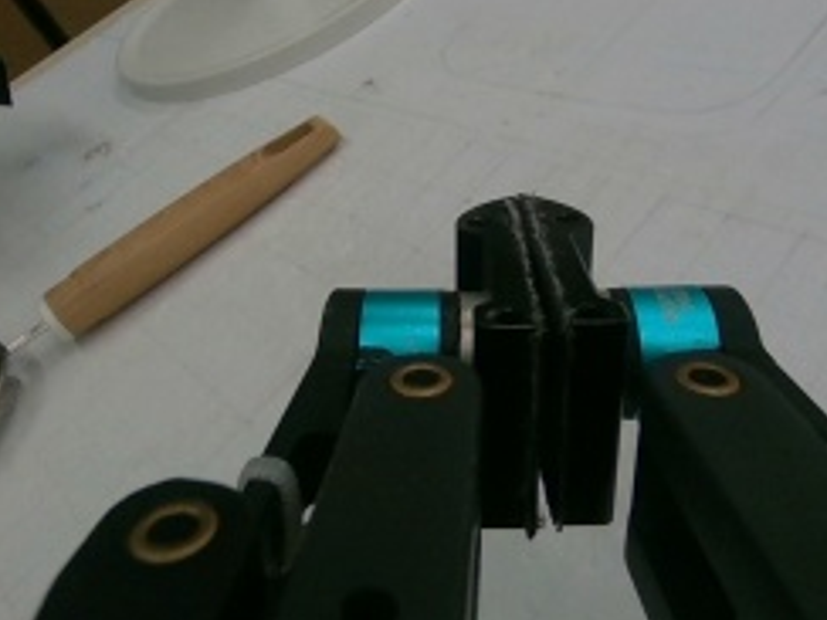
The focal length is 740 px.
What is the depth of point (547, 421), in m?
0.079
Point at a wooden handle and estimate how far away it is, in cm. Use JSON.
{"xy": [177, 232], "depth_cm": 26.5}
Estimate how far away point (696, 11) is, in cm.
26.8
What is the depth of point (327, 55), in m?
0.358
